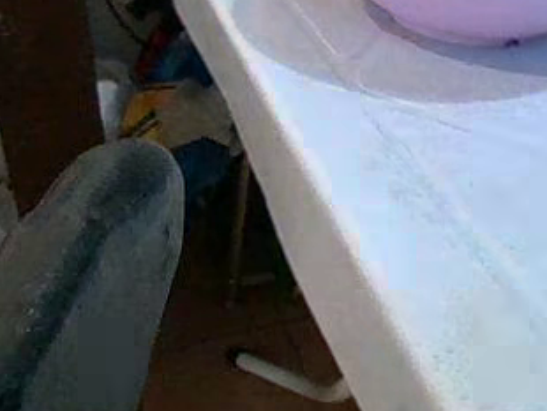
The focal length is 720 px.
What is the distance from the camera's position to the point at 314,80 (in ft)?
0.802

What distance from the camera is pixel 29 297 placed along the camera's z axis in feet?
0.223

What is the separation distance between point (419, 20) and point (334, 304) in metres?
0.128

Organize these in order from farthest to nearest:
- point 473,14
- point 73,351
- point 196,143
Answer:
point 196,143
point 473,14
point 73,351

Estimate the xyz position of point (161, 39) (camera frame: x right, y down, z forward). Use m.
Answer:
(-0.144, -0.217, 0.938)

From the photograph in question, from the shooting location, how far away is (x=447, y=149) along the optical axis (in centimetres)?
21.0

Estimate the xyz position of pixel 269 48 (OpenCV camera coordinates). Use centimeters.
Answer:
(-0.1, -5.9, 26.5)

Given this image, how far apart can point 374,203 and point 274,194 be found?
5.8 centimetres

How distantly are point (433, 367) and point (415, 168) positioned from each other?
7.2 cm

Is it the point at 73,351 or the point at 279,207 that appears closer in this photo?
the point at 73,351

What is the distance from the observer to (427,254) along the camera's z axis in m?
0.173

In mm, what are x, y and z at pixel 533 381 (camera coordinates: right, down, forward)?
(53, 36, 142)

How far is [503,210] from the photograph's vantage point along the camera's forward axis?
18.7 centimetres

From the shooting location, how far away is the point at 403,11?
0.870 ft

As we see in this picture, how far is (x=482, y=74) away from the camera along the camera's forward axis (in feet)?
0.821

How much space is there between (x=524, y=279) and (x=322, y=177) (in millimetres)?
62

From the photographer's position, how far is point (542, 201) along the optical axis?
19.0cm

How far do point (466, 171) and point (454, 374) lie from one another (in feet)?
0.244

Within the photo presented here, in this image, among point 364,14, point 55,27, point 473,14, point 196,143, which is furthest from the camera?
point 196,143

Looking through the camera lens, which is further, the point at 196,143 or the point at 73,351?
the point at 196,143

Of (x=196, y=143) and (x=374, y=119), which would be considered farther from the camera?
(x=196, y=143)

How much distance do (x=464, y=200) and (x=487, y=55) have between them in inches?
3.78

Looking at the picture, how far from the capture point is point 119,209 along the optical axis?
0.267 feet
